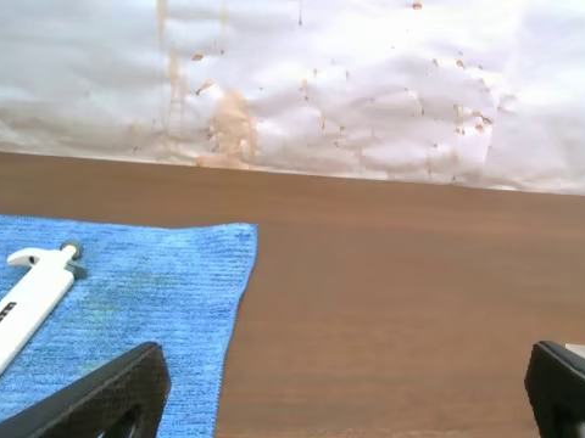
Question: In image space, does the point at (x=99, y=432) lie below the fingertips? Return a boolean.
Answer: True.

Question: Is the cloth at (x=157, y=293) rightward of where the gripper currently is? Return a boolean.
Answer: False

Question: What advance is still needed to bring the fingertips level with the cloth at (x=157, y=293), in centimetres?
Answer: 19.8 cm.

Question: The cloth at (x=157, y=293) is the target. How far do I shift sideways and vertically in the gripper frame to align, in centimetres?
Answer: Left 17.1 cm, down 13.7 cm.

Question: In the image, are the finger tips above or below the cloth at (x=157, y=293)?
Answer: Below.

